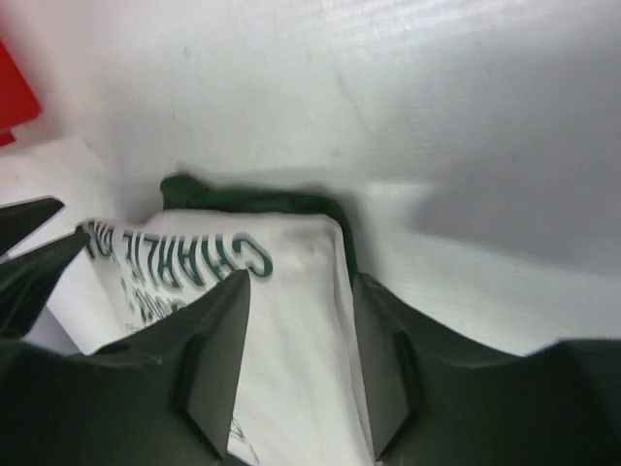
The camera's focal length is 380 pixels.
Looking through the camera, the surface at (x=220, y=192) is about 208 mm away.
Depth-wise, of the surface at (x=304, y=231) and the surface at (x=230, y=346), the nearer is the surface at (x=230, y=346).
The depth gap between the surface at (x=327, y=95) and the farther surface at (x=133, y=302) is 104 mm.
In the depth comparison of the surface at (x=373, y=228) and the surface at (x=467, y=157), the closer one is the surface at (x=467, y=157).
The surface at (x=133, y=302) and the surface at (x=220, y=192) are 106 mm apart.
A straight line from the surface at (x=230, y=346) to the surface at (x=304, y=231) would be 61 mm long.
